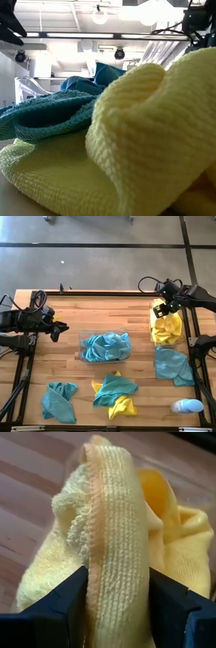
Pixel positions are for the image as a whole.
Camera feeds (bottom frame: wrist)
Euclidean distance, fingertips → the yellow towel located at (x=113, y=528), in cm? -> roughly 3.4 cm
